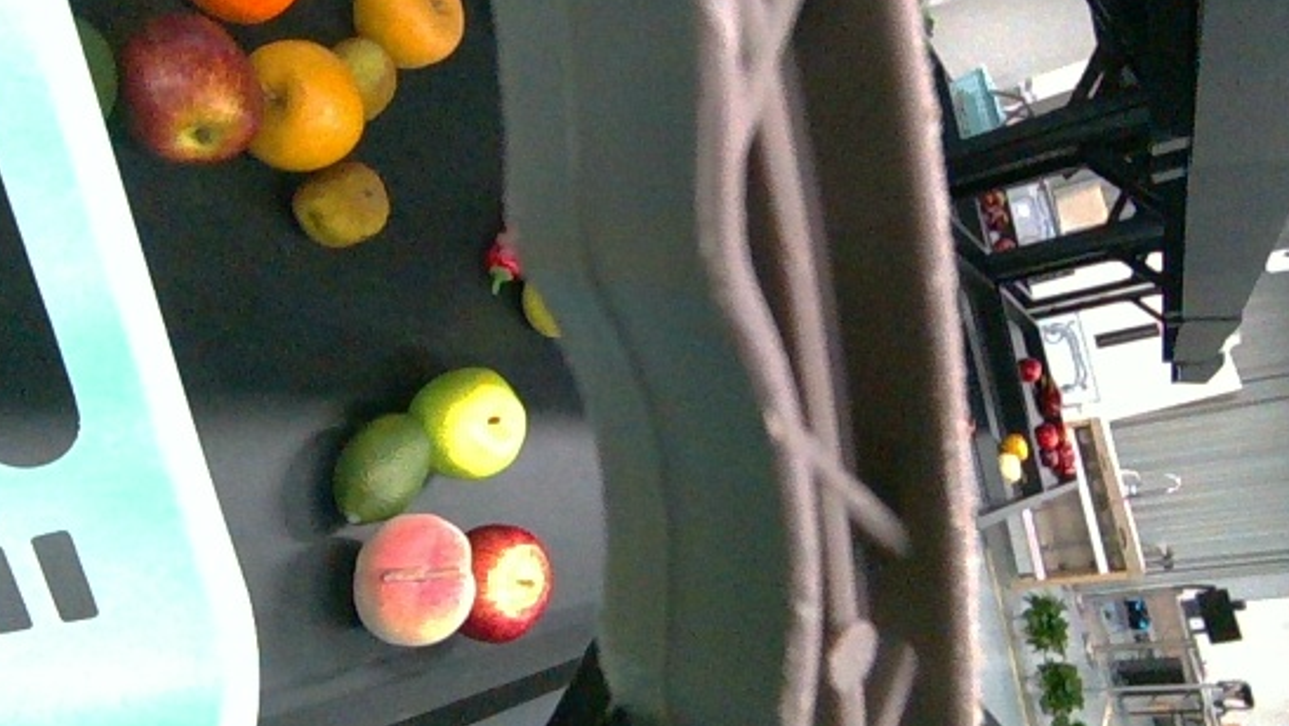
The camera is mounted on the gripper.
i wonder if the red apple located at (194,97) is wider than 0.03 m yes
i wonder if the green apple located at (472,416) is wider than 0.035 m yes
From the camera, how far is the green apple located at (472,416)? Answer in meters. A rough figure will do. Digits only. 0.64
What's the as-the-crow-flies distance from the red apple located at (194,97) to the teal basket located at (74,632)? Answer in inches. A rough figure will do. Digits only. 15
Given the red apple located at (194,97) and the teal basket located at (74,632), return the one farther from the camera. red apple
